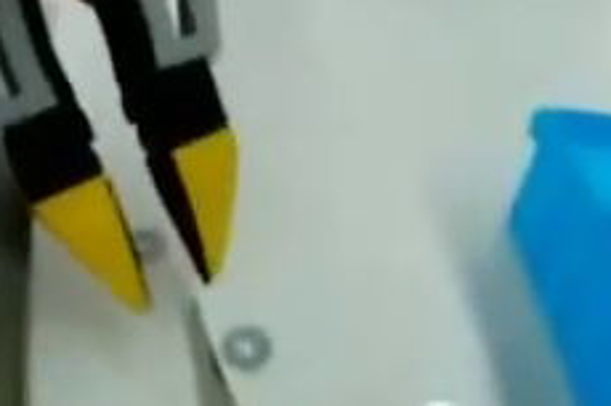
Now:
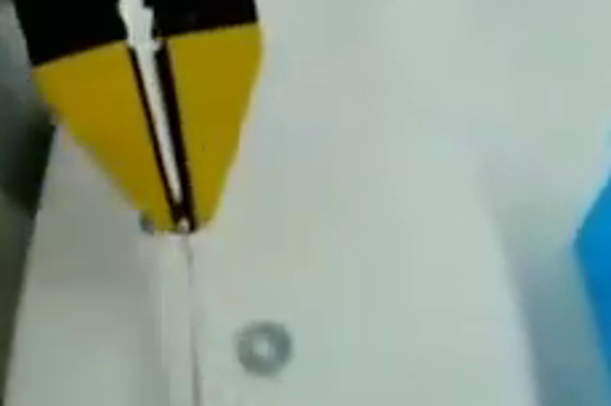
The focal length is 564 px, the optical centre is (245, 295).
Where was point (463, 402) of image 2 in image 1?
[424, 370]
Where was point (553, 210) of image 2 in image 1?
[487, 196]
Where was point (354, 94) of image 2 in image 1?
[297, 114]
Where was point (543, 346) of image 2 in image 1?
[488, 316]
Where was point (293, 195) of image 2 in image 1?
[253, 212]
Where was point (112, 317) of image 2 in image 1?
[111, 338]
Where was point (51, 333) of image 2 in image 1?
[59, 358]
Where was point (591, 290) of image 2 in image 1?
[527, 262]
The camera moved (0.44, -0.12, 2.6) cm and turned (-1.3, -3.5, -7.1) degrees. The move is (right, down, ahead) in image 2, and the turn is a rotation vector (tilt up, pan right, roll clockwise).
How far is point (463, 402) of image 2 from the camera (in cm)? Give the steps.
In image 1: (424, 370)
Lens distortion: too large to triangulate
Estimated depth ≈ 15.3 cm
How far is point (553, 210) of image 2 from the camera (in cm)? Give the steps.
In image 1: (487, 196)
Lens distortion: too large to triangulate
Estimated depth ≈ 19.4 cm
